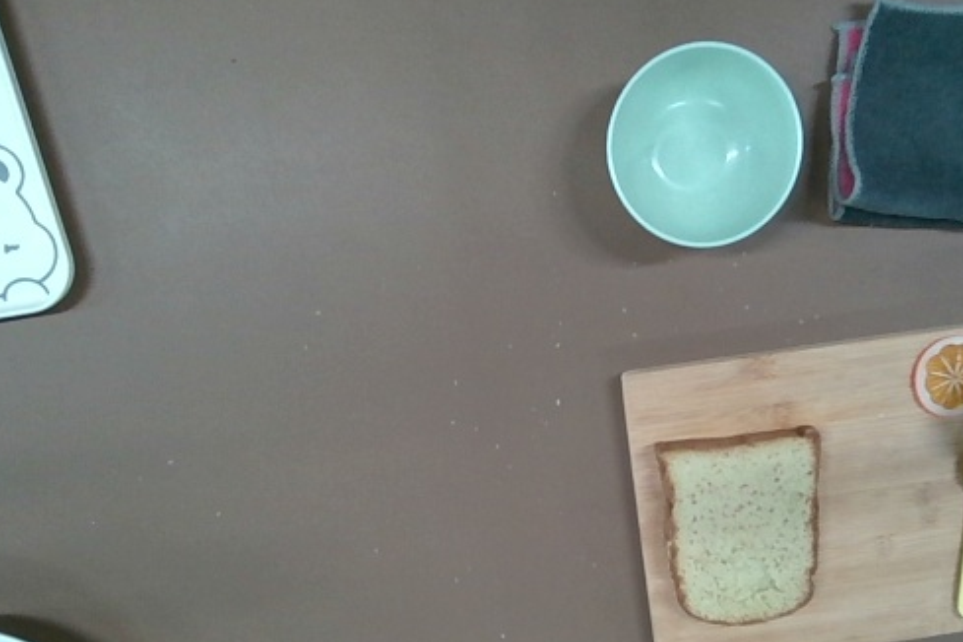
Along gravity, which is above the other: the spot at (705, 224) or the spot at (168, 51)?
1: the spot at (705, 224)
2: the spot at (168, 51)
1
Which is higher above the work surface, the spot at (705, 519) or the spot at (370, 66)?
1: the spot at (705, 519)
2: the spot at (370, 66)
1
